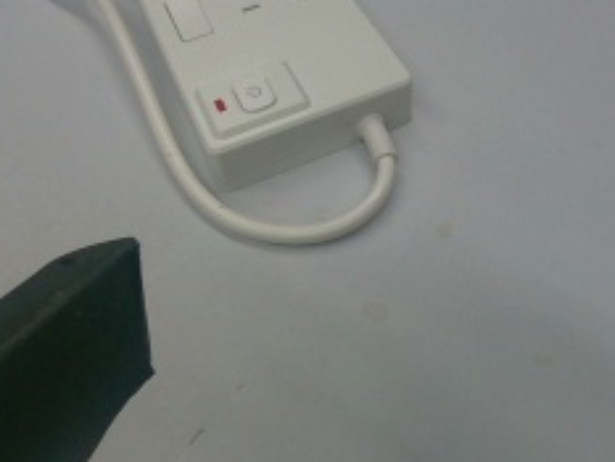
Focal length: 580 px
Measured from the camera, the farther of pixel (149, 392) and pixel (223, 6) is pixel (223, 6).
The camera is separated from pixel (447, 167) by twenty-three centimetres.
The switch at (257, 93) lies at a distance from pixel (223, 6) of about six centimetres.
